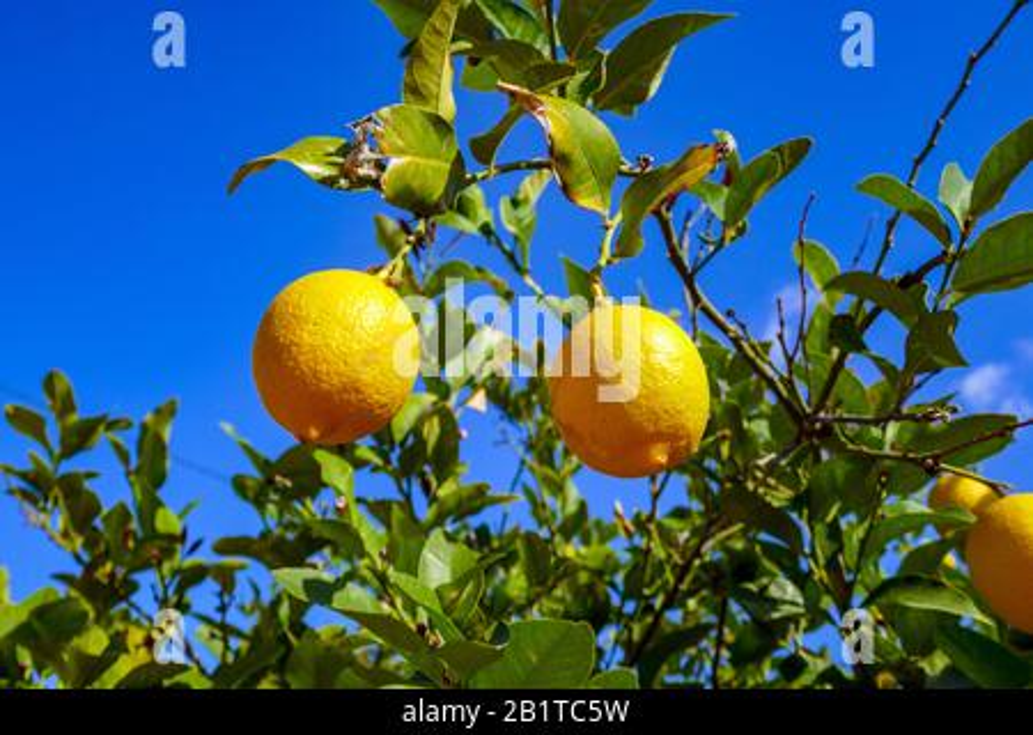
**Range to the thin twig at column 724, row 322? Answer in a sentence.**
That's 774 millimetres.

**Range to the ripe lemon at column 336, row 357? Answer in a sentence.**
That's 626 millimetres.

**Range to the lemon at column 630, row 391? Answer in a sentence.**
That's 621 millimetres.

